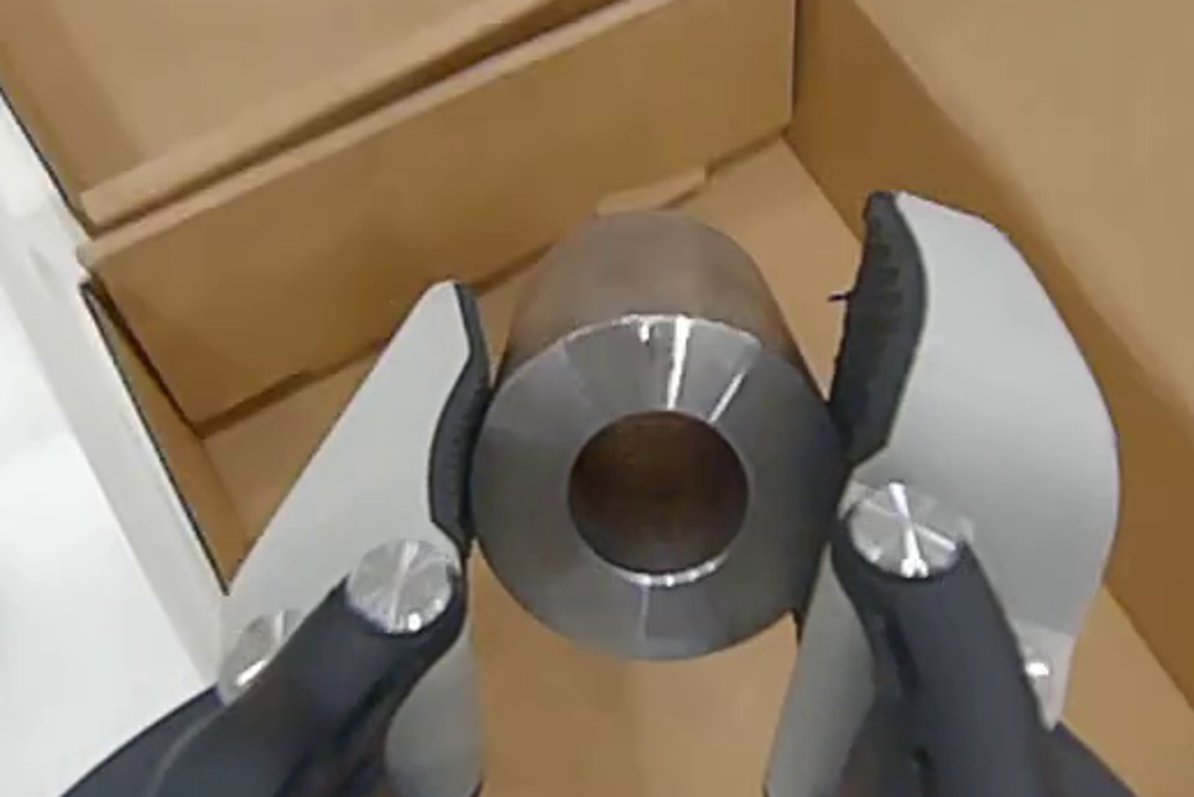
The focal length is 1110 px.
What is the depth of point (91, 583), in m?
0.286
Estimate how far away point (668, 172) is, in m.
0.325
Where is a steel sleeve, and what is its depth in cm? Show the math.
Pixel: (650, 507)
Edges: (604, 650), (726, 236)
Span in pixels = √((726 − 604)² + (650 − 236)²) = 432 px
Actual span ≈ 4.6 cm
Depth = focal length × actual span ÷ span in pixels = 1110 × 4.6 ÷ 432 = 11.8 cm
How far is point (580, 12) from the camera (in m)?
0.293
